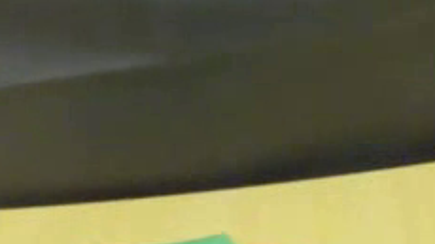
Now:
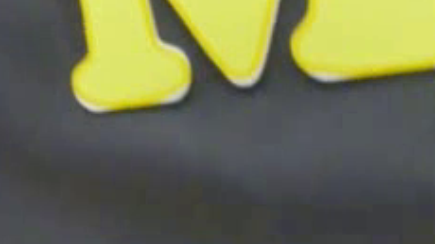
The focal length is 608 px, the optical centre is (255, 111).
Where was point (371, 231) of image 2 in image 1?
[249, 32]
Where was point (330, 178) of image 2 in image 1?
out of view
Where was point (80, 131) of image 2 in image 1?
out of view
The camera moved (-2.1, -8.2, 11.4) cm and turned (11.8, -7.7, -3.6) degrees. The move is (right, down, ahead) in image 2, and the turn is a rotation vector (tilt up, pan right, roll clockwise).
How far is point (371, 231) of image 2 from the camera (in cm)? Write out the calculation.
In image 1: (249, 32)
Lens distortion: too large to triangulate
Estimated depth ≈ 52.4 cm
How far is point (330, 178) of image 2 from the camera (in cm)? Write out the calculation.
In image 1: out of view, so can't triangulate
Estimated depth ≈ 51.7 cm
